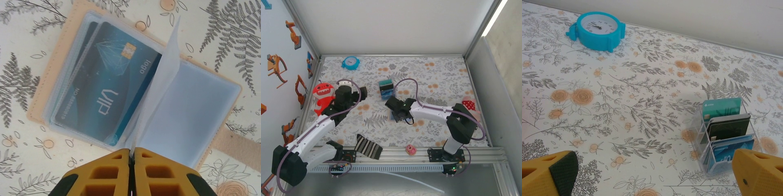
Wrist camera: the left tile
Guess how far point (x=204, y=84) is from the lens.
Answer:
14.4 centimeters.
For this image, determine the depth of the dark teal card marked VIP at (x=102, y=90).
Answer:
13.2 centimeters.
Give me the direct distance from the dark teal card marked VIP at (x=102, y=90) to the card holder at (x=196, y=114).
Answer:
8.7 centimeters.
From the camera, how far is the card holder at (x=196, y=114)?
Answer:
14.6 centimeters.
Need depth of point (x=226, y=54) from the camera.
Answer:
14.5 centimeters.
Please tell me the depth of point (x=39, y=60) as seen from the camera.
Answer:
13.1 centimeters.
